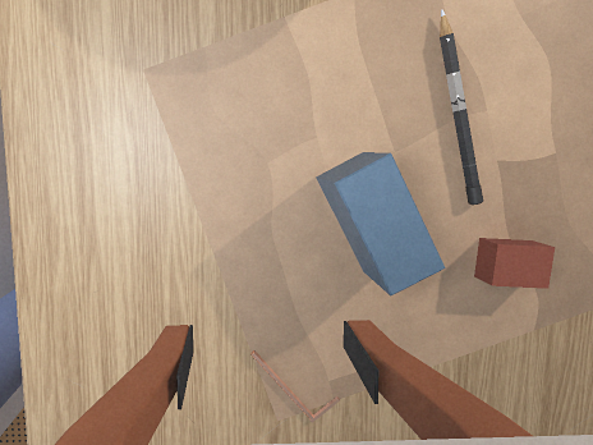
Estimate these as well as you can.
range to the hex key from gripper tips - 20.8 cm.
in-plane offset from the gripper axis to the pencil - Right by 14.5 cm, up by 9.2 cm.
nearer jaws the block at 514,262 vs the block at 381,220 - The block at 381,220.
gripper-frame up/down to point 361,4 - Up by 16.6 cm.
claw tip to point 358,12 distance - 24.6 cm.
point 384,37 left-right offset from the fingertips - Right by 9.2 cm.
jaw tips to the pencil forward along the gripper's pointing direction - 16.4 cm.
